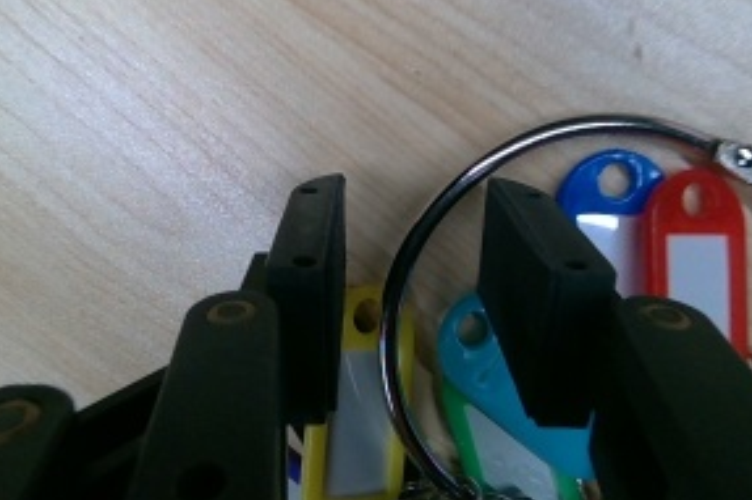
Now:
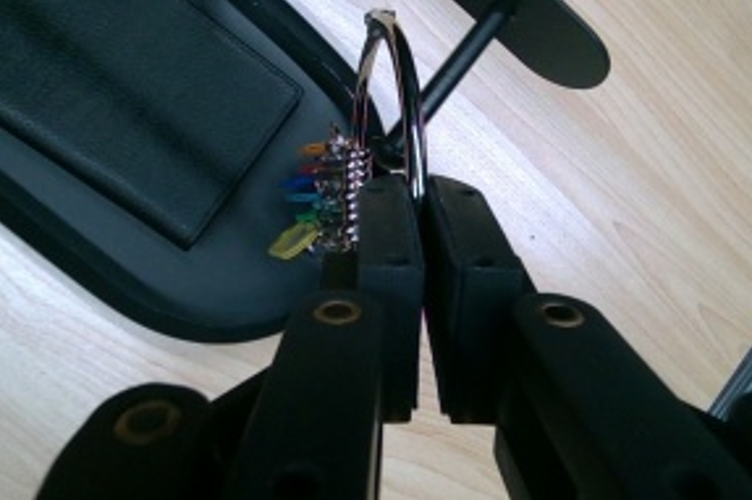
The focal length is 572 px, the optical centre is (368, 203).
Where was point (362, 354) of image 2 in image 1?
on the gripper
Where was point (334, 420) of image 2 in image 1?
on the gripper
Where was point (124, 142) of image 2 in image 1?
out of view
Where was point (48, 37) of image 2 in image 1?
out of view
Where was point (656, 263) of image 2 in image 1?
out of view
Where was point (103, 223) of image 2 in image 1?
out of view
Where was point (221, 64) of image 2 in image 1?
out of view
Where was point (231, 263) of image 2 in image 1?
out of view
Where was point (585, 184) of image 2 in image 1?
out of view
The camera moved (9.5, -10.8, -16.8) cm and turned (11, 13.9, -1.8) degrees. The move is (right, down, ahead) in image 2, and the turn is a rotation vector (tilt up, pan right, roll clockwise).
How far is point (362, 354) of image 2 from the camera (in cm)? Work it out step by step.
Same point in image 1: it moves with the camera, so can't triangulate
Estimated depth ~ 6.5 cm
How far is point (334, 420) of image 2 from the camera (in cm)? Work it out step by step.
Same point in image 1: it moves with the camera, so can't triangulate
Estimated depth ~ 5.5 cm
